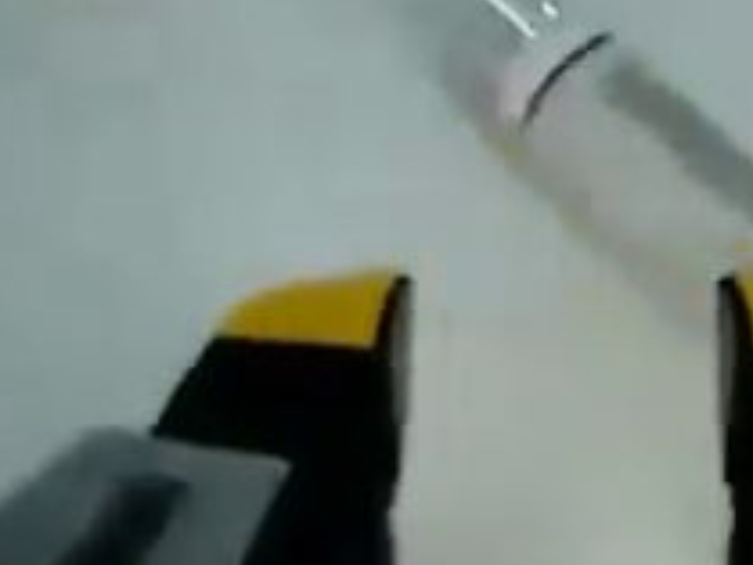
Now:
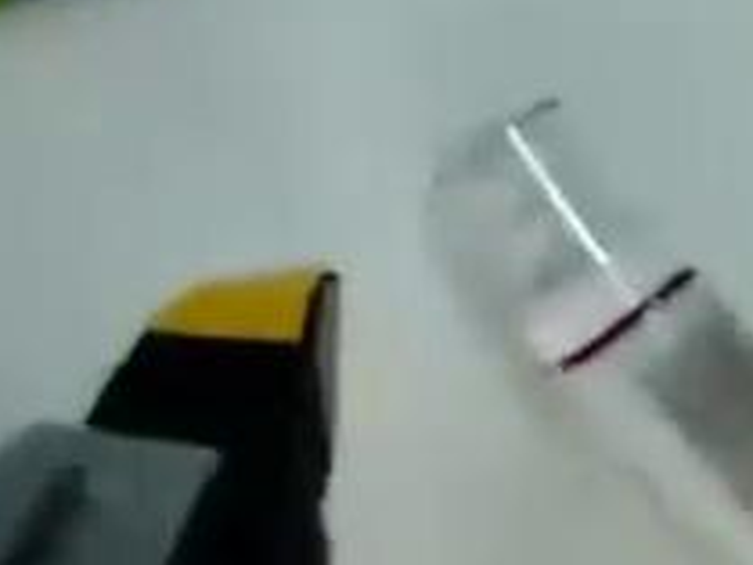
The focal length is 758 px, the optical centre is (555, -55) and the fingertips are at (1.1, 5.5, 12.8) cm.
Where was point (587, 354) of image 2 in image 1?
[537, 110]
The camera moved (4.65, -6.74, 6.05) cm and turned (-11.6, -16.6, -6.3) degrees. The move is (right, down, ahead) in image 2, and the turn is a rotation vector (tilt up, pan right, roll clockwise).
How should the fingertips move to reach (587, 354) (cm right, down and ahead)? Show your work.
Same point in image 1: (537, 110)
Lens distortion: too large to triangulate
Depth by eye ≈ 13.0 cm
Right of the camera ≈ 0.6 cm
Down from the camera ≈ 7.9 cm
Offset = (right, down, depth) − fingertips = (0.6, 7.9, 13.0) − (1.1, 5.5, 12.8) = (-0.5, 2.4, 0.2) cm
Between the fingers? no
